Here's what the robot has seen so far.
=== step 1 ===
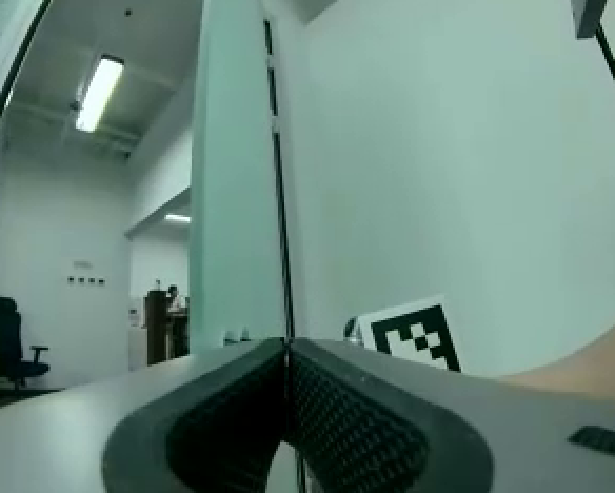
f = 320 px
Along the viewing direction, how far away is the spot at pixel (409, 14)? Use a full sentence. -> The estimated depth of the spot at pixel (409, 14) from the camera is 39.6 inches.
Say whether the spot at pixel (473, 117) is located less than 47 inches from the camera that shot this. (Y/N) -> Y
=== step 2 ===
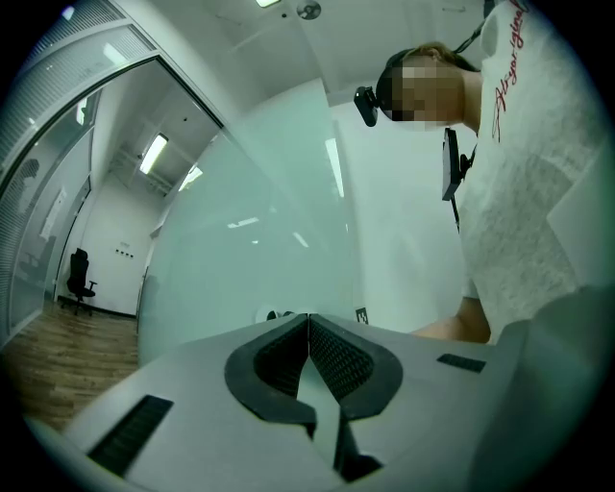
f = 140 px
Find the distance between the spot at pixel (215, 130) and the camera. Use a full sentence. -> The depth of the spot at pixel (215, 130) is 74.4 inches.
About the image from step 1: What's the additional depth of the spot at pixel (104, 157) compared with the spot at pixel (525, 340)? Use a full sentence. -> The difference in camera distance, the spot at pixel (104, 157) minus the spot at pixel (525, 340), is 111.5 inches.
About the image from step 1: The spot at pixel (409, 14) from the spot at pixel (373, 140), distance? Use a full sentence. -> The distance separating the spot at pixel (409, 14) and the spot at pixel (373, 140) is roughly 21.2 inches.
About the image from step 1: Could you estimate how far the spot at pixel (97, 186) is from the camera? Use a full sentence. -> The depth of the spot at pixel (97, 186) is 137.9 inches.
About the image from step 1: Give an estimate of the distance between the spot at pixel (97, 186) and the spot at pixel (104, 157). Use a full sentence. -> The straight-line distance between the spot at pixel (97, 186) and the spot at pixel (104, 157) is 16.9 inches.
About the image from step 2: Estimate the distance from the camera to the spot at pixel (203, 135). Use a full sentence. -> The camera sees the spot at pixel (203, 135) at a depth of 74.9 inches.
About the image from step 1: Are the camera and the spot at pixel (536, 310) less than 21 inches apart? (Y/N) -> N
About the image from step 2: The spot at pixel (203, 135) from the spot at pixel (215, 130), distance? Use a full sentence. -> distance from the spot at pixel (203, 135) to the spot at pixel (215, 130) is roughly 10.8 inches
